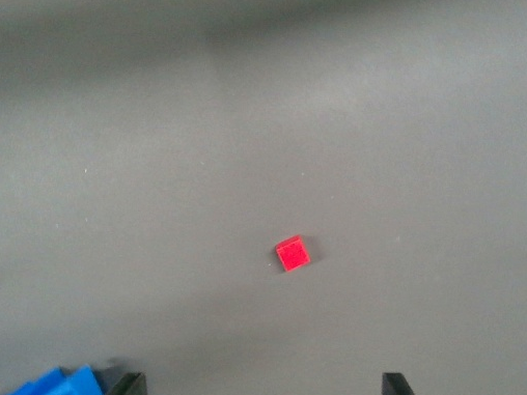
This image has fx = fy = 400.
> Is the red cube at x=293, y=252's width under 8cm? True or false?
True
